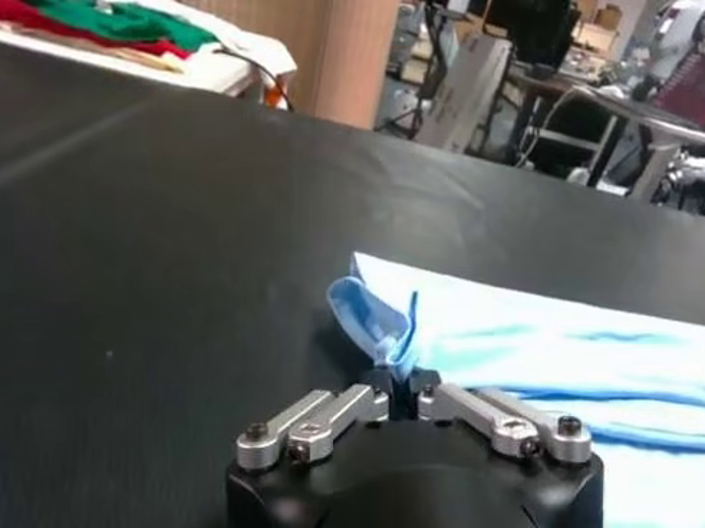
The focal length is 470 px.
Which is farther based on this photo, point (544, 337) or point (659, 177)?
point (659, 177)

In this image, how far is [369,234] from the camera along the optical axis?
1.191 ft

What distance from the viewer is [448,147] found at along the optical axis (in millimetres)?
2552

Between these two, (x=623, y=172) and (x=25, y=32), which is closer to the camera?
(x=25, y=32)

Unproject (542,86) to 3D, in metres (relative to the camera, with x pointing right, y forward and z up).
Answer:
(0.847, 2.051, 0.790)

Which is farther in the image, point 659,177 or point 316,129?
point 659,177

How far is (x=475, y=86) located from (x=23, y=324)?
8.009 ft

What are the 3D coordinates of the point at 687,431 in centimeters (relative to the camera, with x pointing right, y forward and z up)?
(17.8, 23.9, -8.9)

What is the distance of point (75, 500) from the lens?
6.33 inches

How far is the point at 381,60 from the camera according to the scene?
1.40m

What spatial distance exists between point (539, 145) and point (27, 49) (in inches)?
147.63

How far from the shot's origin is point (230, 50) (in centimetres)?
81.0

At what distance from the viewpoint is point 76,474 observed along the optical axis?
0.17 meters

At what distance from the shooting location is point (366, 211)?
39.7cm

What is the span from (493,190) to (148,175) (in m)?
0.34

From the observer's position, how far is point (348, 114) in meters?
1.59

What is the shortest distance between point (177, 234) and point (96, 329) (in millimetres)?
95

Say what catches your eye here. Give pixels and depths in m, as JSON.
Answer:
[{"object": "shirt", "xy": [378, 323], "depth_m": 0.252}]
